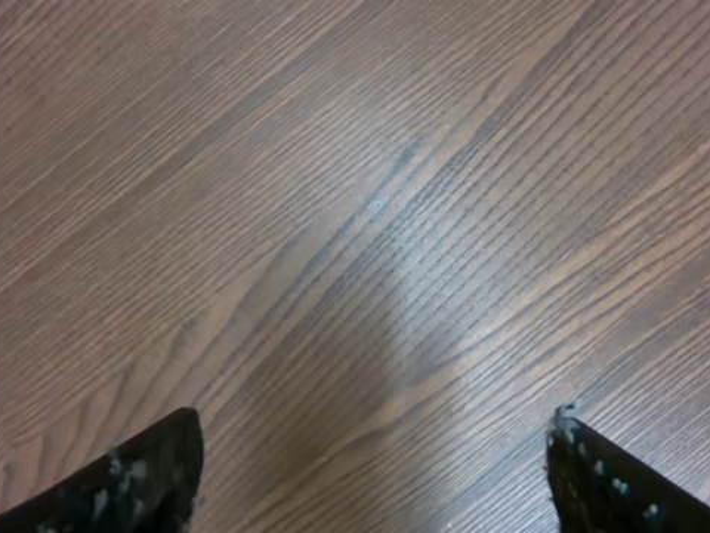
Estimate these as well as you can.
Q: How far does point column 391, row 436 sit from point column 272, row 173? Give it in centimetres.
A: I'd say 18.4 cm.
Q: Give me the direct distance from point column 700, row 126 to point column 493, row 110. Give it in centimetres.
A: approx 13.7 cm
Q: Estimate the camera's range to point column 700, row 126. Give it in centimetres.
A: Close to 30.1 cm.
